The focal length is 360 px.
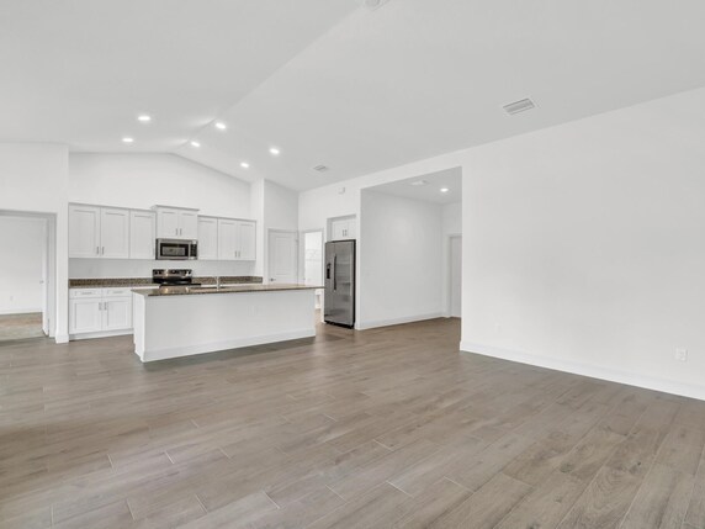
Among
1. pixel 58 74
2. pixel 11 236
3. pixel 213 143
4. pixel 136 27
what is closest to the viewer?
pixel 136 27

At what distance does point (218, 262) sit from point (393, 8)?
646 centimetres

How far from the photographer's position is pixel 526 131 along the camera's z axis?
15.5 feet

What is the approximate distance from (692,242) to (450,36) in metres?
3.11

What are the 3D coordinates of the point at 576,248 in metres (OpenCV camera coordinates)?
(2.67, -0.19, 4.41)

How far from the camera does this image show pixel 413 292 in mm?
8210

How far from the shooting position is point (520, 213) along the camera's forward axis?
4.88 meters

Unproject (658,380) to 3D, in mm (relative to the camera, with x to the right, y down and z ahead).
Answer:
(3167, 1198, 3839)

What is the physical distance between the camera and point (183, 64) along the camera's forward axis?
3818mm

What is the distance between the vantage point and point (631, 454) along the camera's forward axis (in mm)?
2555

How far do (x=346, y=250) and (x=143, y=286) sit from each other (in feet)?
13.1

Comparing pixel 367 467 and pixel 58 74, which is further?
pixel 58 74

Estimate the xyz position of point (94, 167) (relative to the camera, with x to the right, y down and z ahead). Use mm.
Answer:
(-4806, -1813, 6678)

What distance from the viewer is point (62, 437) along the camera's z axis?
2682mm

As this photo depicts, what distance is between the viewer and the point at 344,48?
12.2ft

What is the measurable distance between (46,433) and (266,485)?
1.93m

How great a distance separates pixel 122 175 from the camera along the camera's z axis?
6.95 metres

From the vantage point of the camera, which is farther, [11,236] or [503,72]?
[11,236]

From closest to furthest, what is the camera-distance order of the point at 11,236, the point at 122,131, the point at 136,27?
the point at 136,27
the point at 122,131
the point at 11,236

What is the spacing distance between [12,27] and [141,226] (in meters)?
4.47

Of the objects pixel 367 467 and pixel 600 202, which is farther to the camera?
pixel 600 202

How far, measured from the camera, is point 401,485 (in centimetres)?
215

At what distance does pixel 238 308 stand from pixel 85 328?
292 cm
